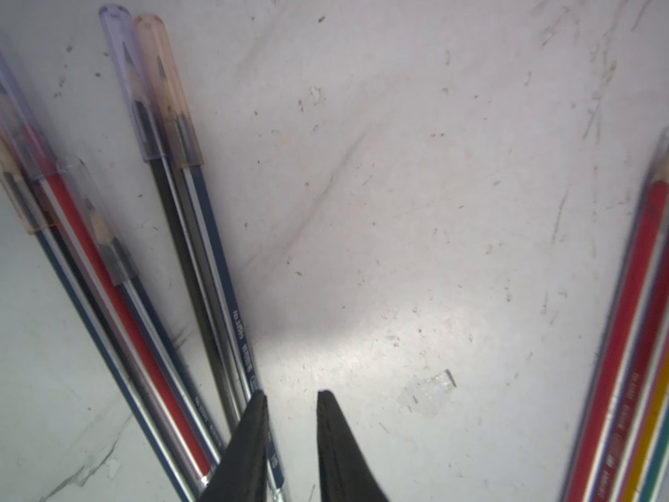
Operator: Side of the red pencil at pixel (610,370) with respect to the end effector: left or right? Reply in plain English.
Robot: Right, judging by the image.
